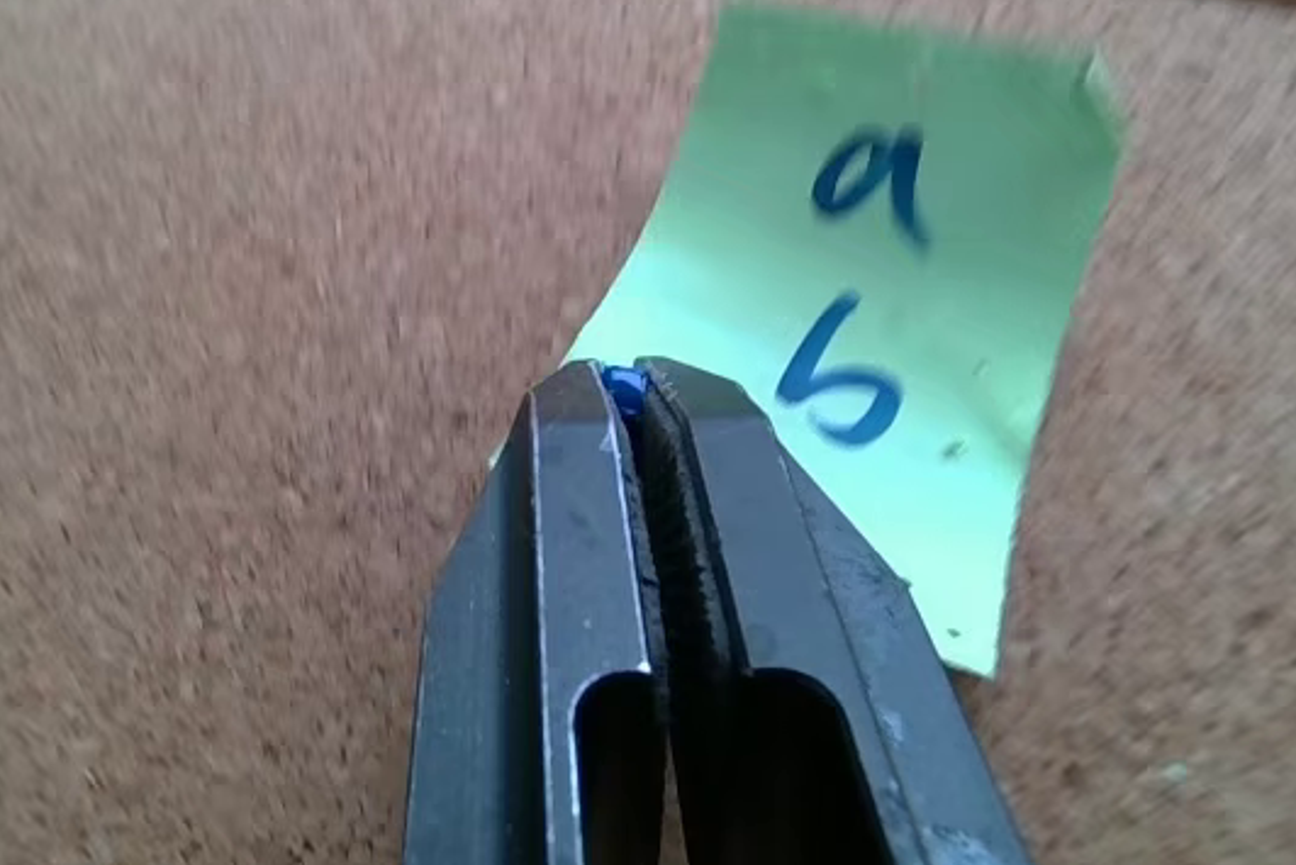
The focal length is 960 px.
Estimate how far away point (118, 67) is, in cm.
16.8
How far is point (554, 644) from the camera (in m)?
0.061
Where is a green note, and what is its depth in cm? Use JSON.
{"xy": [868, 240], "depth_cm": 11.7}
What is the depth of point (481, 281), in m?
0.127
